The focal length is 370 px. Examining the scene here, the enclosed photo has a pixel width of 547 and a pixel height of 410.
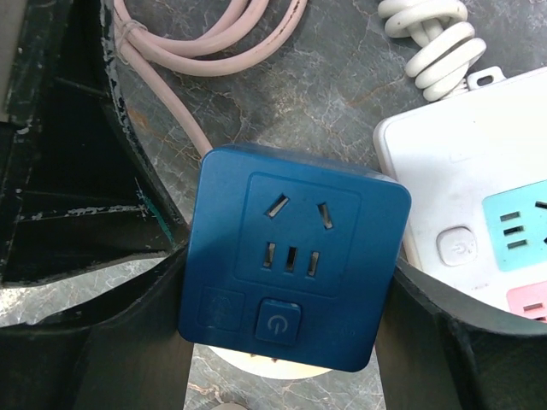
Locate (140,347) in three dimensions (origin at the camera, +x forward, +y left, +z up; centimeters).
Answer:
(8.3, 3.0, -3.2)

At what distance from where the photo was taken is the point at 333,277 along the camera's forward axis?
104mm

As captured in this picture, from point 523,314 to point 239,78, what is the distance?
173 mm

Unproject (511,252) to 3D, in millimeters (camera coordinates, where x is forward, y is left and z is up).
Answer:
(152, -101, -20)

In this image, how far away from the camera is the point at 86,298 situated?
0.22 m

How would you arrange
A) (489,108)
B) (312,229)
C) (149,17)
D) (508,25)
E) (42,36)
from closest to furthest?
(42,36) < (312,229) < (489,108) < (508,25) < (149,17)

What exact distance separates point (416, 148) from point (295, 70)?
74 mm

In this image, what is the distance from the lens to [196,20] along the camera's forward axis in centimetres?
19.0

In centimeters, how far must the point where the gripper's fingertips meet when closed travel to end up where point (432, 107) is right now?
8.4

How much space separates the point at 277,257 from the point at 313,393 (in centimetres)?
14.0

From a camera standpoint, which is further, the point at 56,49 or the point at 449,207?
the point at 449,207

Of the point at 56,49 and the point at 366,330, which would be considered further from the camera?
the point at 366,330

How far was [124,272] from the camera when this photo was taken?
21.6 centimetres

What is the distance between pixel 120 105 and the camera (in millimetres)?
112

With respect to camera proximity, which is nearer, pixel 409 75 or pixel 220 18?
pixel 409 75

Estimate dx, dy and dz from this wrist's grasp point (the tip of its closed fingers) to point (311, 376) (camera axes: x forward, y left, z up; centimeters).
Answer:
(4.2, -1.5, -7.2)

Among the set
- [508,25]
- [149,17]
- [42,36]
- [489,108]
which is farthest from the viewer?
[149,17]

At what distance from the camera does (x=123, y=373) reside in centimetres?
7.5

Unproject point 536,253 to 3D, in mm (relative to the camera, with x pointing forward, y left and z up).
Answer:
(150, -111, -20)

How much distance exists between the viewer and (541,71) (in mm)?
142

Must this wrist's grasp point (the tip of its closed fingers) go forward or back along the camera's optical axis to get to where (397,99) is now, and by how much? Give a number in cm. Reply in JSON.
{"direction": "forward", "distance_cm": 3.0}

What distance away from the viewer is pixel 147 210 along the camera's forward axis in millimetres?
146

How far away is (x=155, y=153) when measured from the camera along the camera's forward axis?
7.99 inches

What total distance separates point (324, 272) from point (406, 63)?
109 millimetres

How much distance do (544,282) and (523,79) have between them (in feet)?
0.28

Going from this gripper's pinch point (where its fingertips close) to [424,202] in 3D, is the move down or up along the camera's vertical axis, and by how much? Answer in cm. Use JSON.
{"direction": "up", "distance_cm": 1.8}

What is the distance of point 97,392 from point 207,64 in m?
0.15
